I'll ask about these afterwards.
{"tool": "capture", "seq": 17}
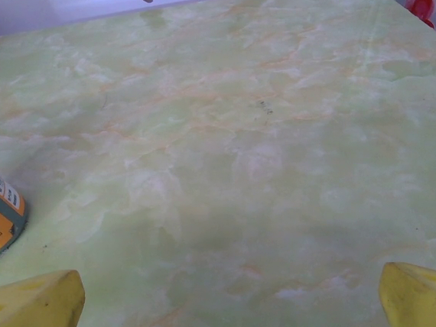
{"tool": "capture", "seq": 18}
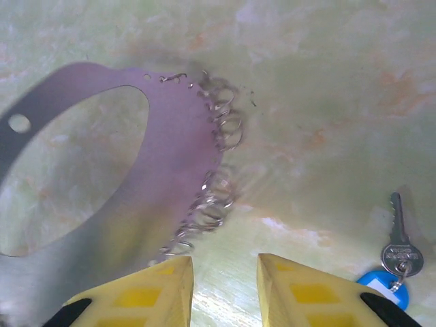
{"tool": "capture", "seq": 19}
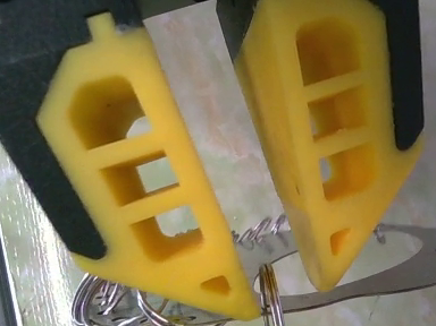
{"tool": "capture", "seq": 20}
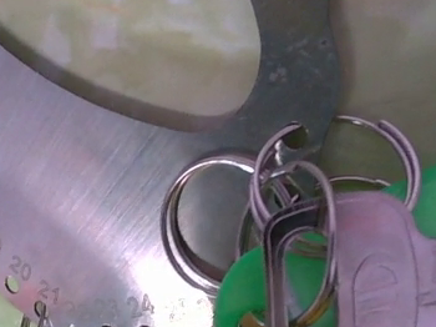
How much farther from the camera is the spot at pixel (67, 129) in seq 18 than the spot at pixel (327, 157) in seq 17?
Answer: 2.9 inches.
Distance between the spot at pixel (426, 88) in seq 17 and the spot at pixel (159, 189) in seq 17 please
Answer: 8.6 inches.
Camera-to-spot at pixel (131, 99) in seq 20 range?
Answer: 3.6 inches.
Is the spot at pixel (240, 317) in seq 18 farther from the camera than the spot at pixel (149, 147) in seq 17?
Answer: No.
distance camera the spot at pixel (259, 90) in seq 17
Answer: 9.8 inches.
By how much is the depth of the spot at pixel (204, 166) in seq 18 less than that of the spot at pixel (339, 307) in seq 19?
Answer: 3.8 inches.
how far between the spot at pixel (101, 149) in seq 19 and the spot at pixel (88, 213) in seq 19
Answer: 0.4 inches.
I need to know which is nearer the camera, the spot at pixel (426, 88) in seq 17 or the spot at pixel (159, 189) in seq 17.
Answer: The spot at pixel (159, 189) in seq 17.
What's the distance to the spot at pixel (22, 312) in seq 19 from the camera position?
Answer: 11.4 inches.
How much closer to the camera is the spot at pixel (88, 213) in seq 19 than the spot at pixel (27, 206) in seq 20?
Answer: 1.1 inches.
